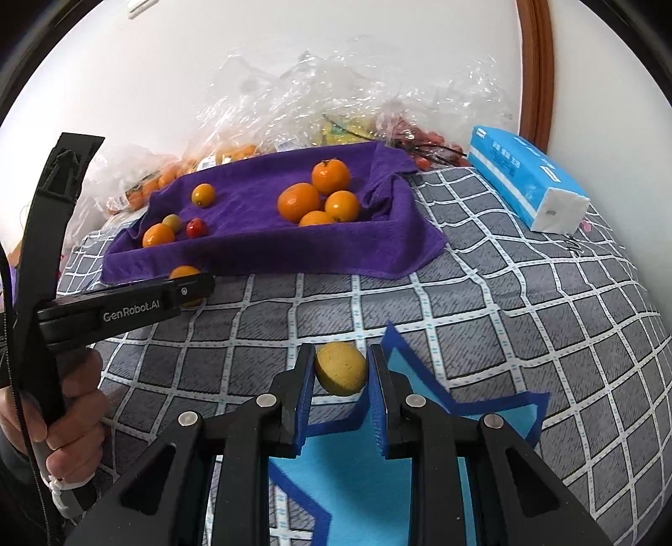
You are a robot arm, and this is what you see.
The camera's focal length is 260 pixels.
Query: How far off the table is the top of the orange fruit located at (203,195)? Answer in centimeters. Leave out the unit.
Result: 4.0
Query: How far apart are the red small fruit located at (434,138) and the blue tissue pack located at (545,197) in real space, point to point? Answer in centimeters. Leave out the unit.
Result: 21.6
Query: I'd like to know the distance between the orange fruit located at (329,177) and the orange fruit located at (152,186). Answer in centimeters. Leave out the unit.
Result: 40.6
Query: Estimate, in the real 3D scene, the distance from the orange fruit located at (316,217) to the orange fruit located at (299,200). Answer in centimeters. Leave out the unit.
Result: 4.3
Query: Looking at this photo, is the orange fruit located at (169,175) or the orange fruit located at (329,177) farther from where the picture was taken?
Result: orange fruit located at (169,175)
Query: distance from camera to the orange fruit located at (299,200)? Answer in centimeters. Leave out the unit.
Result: 22.9
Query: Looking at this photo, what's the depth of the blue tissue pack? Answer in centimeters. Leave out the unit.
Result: 17.1
